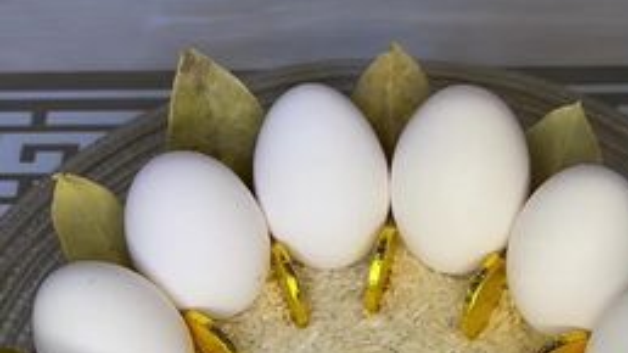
[request] Before I pick it up, is the white egg at (458,178) wider than 20 mm? Reply YES or NO.
[reply] YES
[request] Report the depth value at the white egg at (458,178). Roughly is fine.
[reply] From the viewpoint of this photo, the white egg at (458,178) is 650 mm away.
